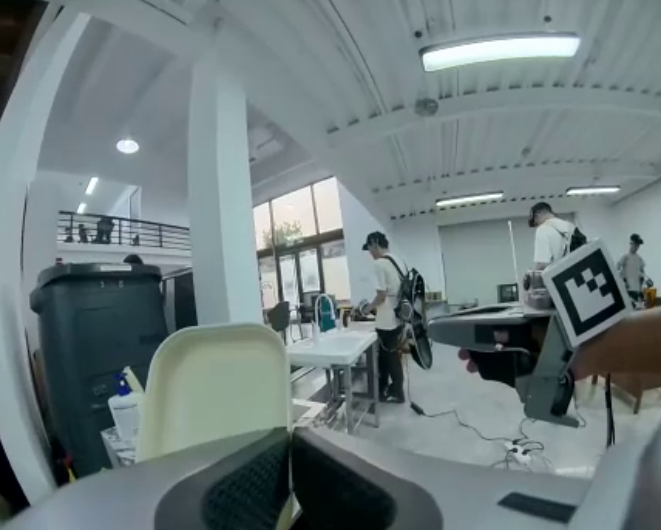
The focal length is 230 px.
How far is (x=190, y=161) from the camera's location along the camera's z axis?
1049mm

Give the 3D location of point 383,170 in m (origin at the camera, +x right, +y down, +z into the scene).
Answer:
(0.824, -1.438, 3.582)

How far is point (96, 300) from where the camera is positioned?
2.003 feet

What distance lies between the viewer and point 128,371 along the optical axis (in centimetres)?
43.9

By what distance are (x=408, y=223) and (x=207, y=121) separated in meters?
5.176

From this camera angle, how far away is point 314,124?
2262 millimetres

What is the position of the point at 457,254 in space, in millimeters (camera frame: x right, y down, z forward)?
(2917, -314, 5260)

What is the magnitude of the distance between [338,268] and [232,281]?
4682mm

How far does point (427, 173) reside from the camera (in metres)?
3.767

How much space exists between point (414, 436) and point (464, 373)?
5.125 ft

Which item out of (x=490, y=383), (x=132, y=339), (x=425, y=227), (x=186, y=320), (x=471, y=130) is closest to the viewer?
(x=132, y=339)

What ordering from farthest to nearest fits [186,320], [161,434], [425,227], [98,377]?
[425,227]
[186,320]
[98,377]
[161,434]

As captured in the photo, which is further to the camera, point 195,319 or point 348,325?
point 348,325

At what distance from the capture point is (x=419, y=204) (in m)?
4.833

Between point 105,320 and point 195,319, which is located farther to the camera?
point 195,319

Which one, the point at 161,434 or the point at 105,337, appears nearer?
the point at 161,434

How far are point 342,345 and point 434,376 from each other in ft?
6.251

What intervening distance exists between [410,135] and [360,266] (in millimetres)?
3085

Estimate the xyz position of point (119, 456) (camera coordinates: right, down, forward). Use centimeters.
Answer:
(-45.1, 40.7, 26.9)

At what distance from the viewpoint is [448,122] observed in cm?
249.0

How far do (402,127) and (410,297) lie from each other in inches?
65.93

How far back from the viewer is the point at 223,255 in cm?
88.9

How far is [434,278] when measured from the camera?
5231 mm
